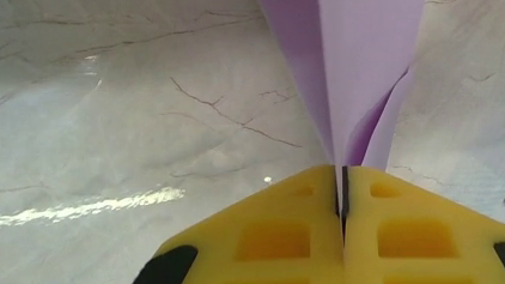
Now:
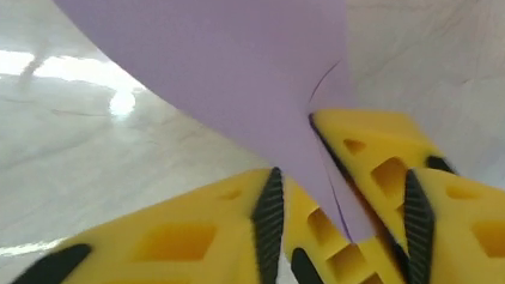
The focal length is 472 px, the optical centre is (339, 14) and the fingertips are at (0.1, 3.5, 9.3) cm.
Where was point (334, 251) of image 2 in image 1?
out of view
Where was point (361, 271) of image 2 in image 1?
out of view
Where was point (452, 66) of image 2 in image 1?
[477, 61]
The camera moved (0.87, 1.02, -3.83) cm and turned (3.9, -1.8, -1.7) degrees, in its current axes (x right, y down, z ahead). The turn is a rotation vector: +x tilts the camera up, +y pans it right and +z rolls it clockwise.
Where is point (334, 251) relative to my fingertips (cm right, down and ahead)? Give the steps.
In image 1: out of view, so can't triangulate
Depth ≈ 13.9 cm
Right of the camera = (x - centre x) × depth / focal length = (334 - 339) × 13.9 / 472 = -0.1 cm
Down from the camera = (y - centre y) × depth / focal length = (251 - 14) × 13.9 / 472 = 7.0 cm
From the fingertips = (right, down, depth) - fingertips = (-0.1, 7.0, 13.9) - (0.1, 3.5, 9.3) = (-0.2, 3.5, 4.6) cm
Between the fingers? no
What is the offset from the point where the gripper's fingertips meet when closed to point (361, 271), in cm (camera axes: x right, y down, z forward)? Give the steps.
In image 1: out of view, so can't triangulate
Depth ≈ 13.5 cm
Right of the camera = (x - centre x) × depth / focal length = (361 - 339) × 13.5 / 472 = 0.6 cm
Down from the camera = (y - centre y) × depth / focal length = (271 - 14) × 13.5 / 472 = 7.4 cm
From the fingertips = (right, down, depth) - fingertips = (0.6, 7.4, 13.5) - (0.1, 3.5, 9.3) = (0.5, 3.9, 4.2) cm
Between the fingers? no
